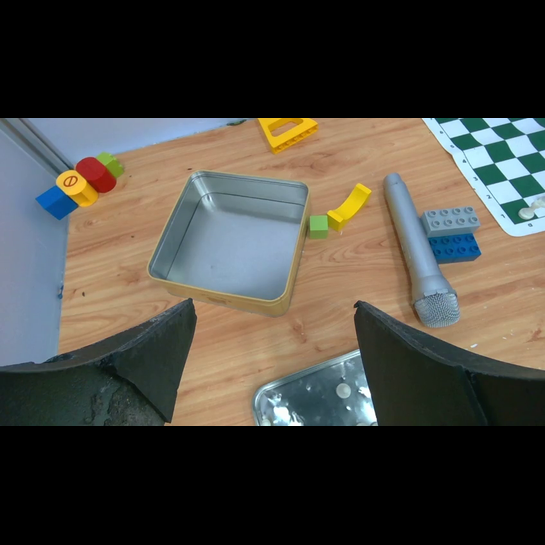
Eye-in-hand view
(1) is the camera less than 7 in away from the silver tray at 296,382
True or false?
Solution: false
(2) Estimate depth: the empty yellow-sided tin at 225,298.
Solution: about 13.3 in
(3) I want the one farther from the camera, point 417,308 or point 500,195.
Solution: point 500,195
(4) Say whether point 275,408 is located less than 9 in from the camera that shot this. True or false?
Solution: false
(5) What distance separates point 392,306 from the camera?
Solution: about 14.1 in
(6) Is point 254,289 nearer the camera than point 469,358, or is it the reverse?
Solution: point 469,358
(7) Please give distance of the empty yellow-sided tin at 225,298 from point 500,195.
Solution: about 17.0 in
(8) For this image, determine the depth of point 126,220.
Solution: about 17.9 in
